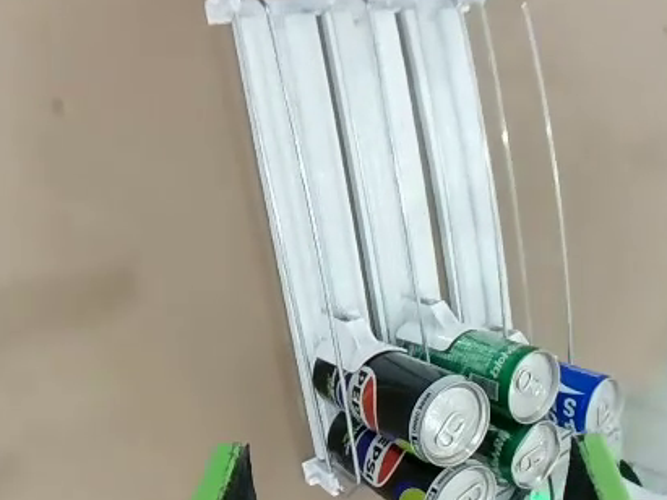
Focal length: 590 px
Operator: Which one's further back, the spot at pixel 278,379 or the spot at pixel 578,231?
Robot: The spot at pixel 578,231
Operator: Which one's further back, the spot at pixel 614,67 or the spot at pixel 193,465?
Robot: The spot at pixel 614,67
Operator: Which one's further back, the spot at pixel 518,98 or the spot at pixel 119,278?
Robot: The spot at pixel 518,98
Operator: how far is it the spot at pixel 193,465 to the spot at pixel 127,330
Use cm. Roughly is fine.
Robot: 11 centimeters
